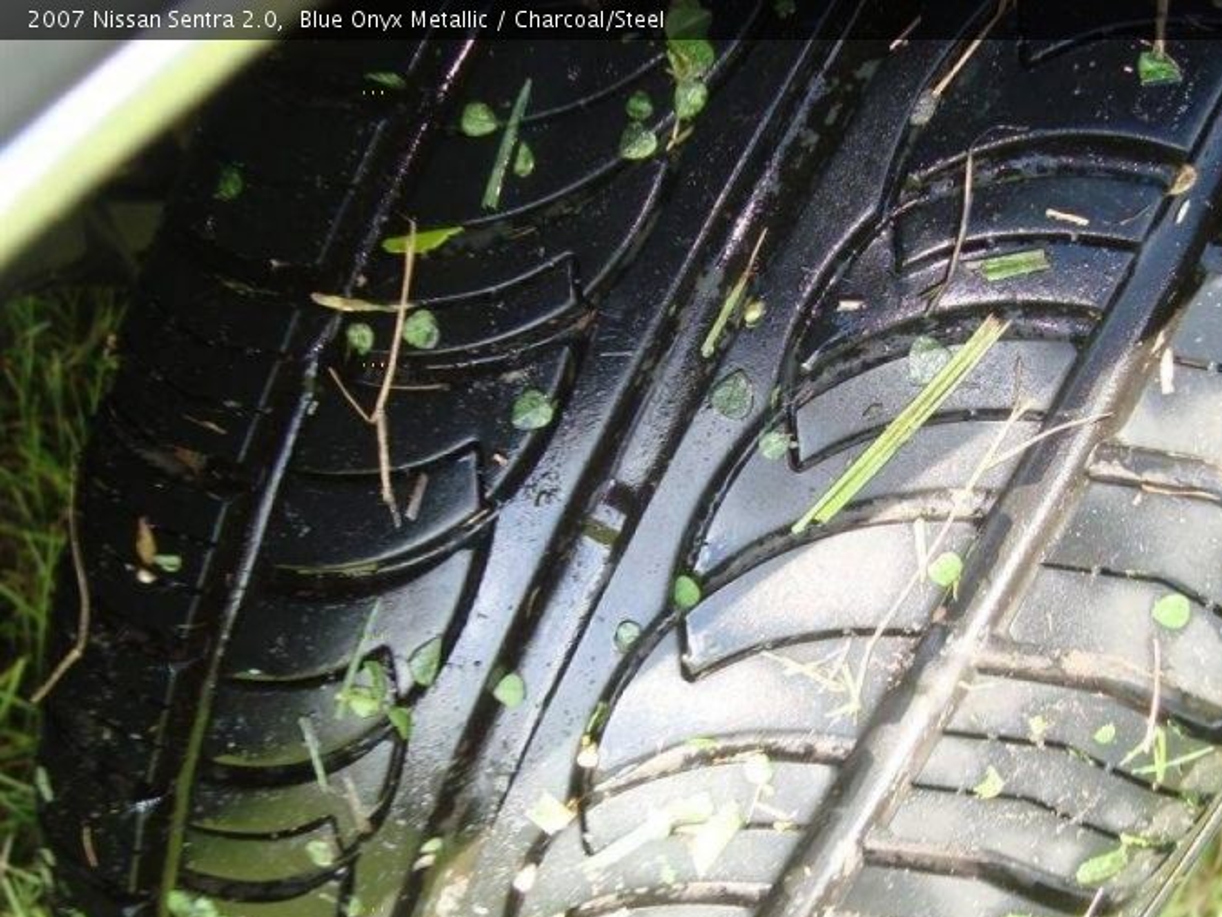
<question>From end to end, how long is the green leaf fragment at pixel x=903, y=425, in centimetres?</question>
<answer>The length of the green leaf fragment at pixel x=903, y=425 is about 4.7 cm.</answer>
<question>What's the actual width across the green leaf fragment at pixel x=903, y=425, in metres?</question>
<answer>Edge to edge, the green leaf fragment at pixel x=903, y=425 spans 0.004 m.</answer>
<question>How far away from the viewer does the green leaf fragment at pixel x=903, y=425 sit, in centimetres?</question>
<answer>The green leaf fragment at pixel x=903, y=425 lies at roughly 32.6 cm from the camera.</answer>
